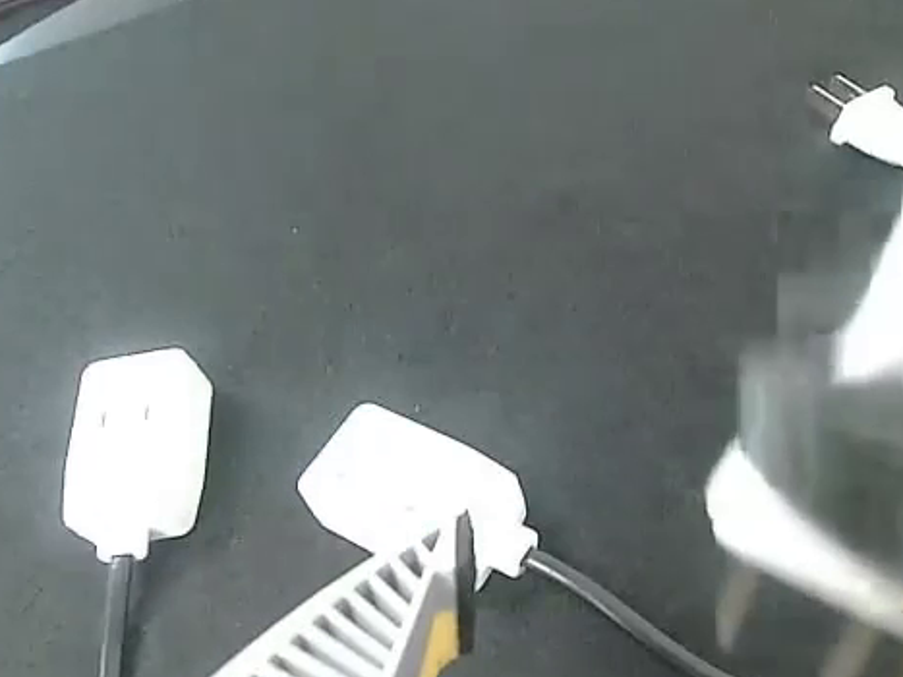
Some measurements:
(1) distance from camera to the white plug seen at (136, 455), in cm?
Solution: about 22 centimetres
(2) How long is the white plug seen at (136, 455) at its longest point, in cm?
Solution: about 5 centimetres
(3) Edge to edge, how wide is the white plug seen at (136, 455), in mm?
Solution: about 34 millimetres
